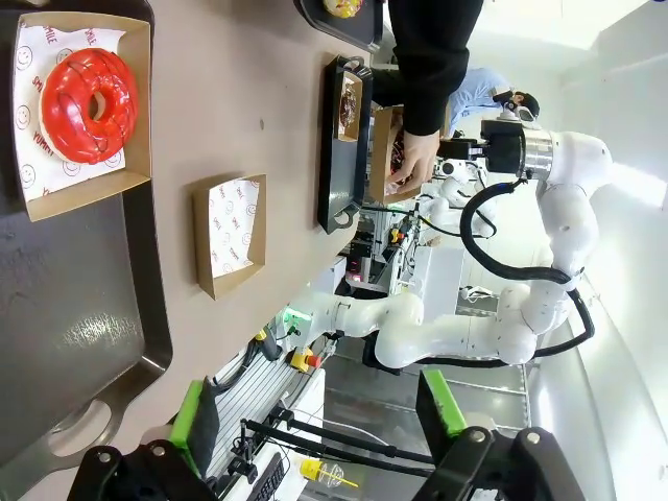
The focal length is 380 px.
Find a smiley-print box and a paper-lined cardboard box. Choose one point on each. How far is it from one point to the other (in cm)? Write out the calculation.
Smiley-print box: at (225, 204), depth: about 50.1 cm
Paper-lined cardboard box: at (386, 124), depth: about 53.0 cm
Offset in the image plane: about 25.7 cm
Depth offset = 53.0 - 50.1 = 2.9 cm
Total distance = sqrt(offset in the image plane^2 + depth offset^2) = sqrt(25.7^2 + 2.9^2) = 25.9 cm
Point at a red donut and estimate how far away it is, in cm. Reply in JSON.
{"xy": [91, 77], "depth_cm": 21.8}
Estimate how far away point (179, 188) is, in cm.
41.0
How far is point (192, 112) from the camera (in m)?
0.404
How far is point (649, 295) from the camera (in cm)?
193.7
